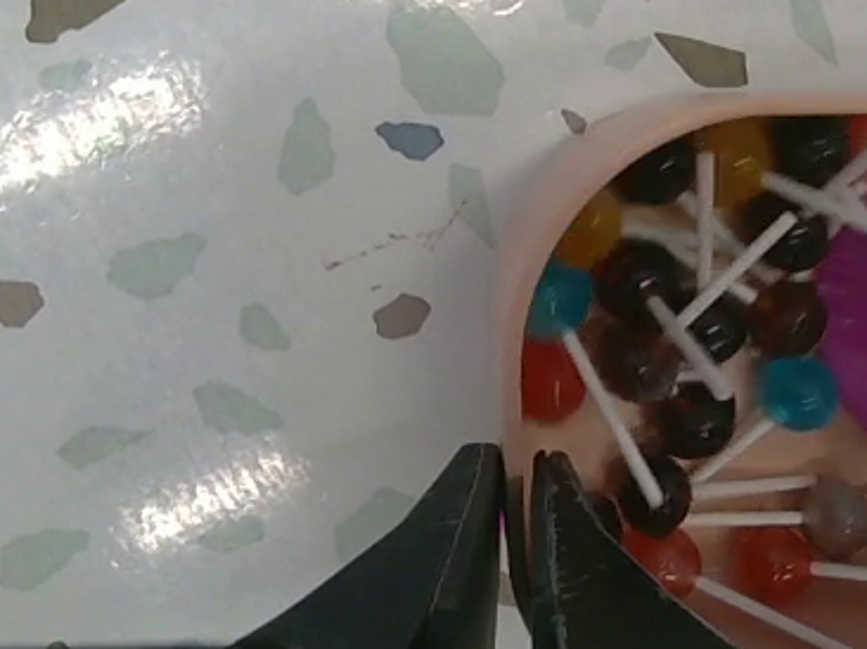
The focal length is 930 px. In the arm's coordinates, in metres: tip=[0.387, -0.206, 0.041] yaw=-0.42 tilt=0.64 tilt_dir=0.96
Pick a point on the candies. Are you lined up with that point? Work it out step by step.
Candies: at (707, 339)
Going straight down, the gripper lands at: (501, 411)
Gap right in the image ≈ 0.034 m
Gap up in the image ≈ 0.017 m
Image right, in the arm's axes = (cos(yaw), sin(yaw)) = (cos(-0.42), sin(-0.42)) = (0.913, -0.408)
Image up, in the arm's axes = (-sin(yaw), cos(yaw)) = (0.408, 0.913)
Move = gap right × image right + gap up × image up = 0.034 × (0.913, -0.408) + 0.017 × (0.408, 0.913) = (0.038, 0.002) m
Goal = tip + move = (0.387, -0.206) + (0.038, 0.002) = (0.425, -0.204) m
Distance to move = √(0.038² + 0.002²) = 0.038 m
Lined up (within 0.02 m)? 0.038 ≥ 0.02, so no
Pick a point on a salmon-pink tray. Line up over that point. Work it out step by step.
Salmon-pink tray: at (527, 245)
Going straight down, the gripper lands at: (501, 411)
Gap right in the image ≈ 0.003 m
Gap up in the image ≈ 0.034 m
Image right, in the arm's axes = (cos(yaw), sin(yaw)) = (cos(-0.42), sin(-0.42)) = (0.913, -0.408)
Image up, in the arm's axes = (-sin(yaw), cos(yaw)) = (0.408, 0.913)
Move = gap right × image right + gap up × image up = 0.003 × (0.913, -0.408) + 0.034 × (0.408, 0.913) = (0.017, 0.030) m
Goal = tip + move = (0.387, -0.206) + (0.017, 0.030) = (0.404, -0.176) m
Distance to move = √(0.017² + 0.030²) = 0.034 m
Lined up already (within 0.02 m)? 0.034 ≥ 0.02, so no
